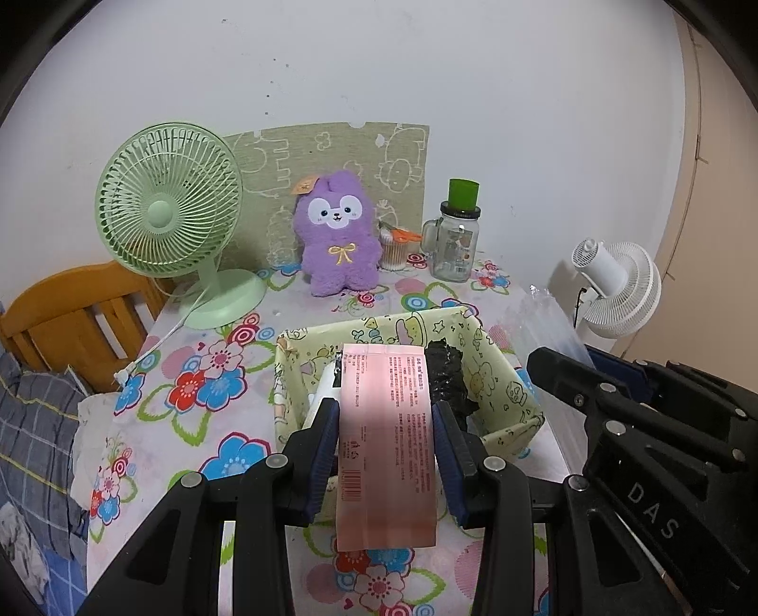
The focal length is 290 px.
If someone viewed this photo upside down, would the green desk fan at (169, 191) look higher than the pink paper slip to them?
no
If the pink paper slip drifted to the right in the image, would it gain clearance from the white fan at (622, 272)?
no
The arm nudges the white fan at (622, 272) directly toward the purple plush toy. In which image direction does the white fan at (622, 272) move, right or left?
left
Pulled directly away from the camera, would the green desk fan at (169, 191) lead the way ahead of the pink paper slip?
yes
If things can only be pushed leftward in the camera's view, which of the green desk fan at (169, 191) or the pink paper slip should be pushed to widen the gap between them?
the green desk fan
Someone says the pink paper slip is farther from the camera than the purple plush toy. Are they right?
no
